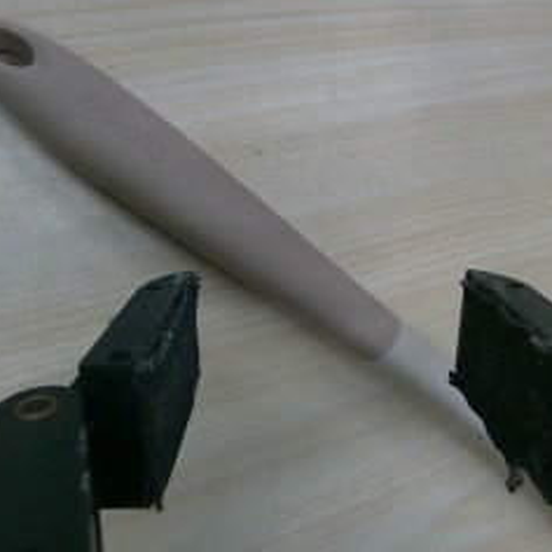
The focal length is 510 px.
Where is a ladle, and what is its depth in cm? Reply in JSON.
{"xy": [181, 185], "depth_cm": 12.5}
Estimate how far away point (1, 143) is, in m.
0.129
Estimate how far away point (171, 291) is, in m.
0.087
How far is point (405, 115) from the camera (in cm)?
16.4
